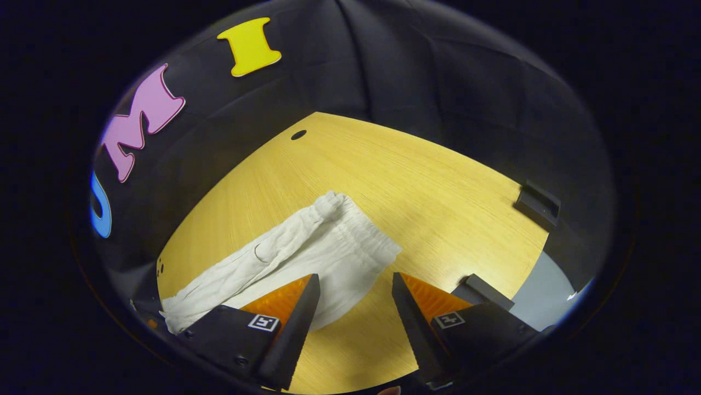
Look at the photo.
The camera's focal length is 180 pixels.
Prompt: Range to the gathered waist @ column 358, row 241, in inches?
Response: 8.0 in

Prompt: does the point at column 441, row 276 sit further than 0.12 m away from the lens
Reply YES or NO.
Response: YES

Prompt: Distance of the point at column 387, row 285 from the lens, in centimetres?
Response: 16.4 cm

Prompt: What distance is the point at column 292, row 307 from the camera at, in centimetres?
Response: 8.8 cm

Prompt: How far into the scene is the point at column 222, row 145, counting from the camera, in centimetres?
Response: 42.4 cm

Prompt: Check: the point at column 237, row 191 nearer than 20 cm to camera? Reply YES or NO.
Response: NO

